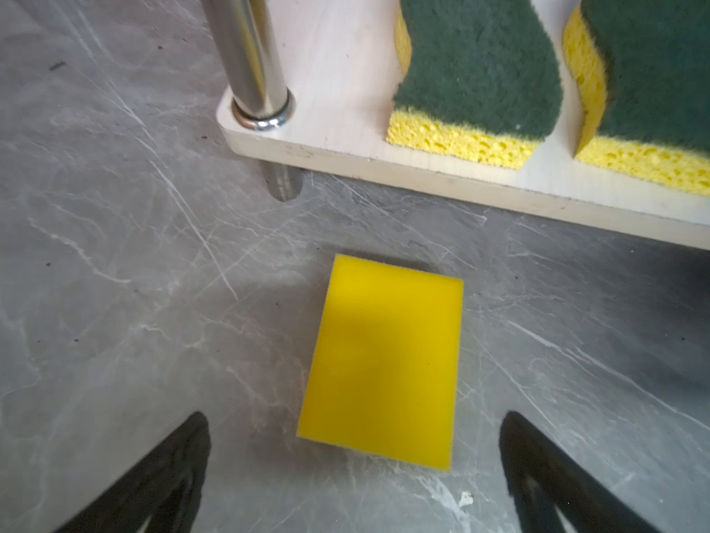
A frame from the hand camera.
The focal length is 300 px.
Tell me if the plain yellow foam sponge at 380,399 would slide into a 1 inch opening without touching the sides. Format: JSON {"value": false}
